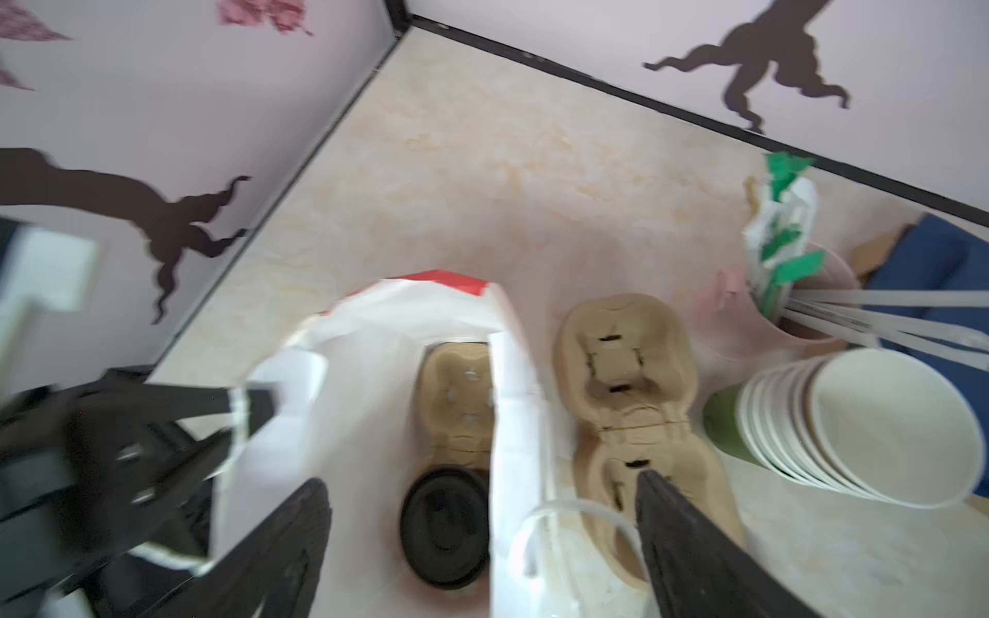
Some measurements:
### Which way across the photo must the bag stand stacked spare carriers be dragged so that it reaches the black-lidded cup? Answer right or left.
left

### Does a forward translation of 0.09 m carry the gripper's fingertips past the point level with the black-lidded cup? Write 1 for yes and 0 for no.
0

### Using the bag stand stacked spare carriers as the origin, is the black-lidded cup up or down along the image's vertical axis?
down

